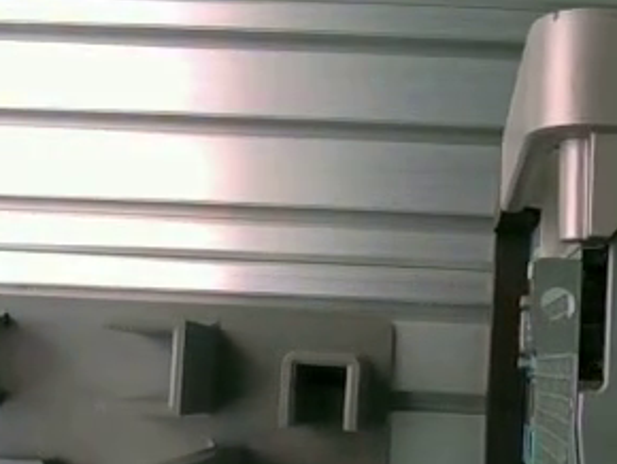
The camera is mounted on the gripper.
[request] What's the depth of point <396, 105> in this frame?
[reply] ~38.6 cm
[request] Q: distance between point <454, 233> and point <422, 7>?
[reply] ~10.3 cm
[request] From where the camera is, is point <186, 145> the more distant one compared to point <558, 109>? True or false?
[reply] true
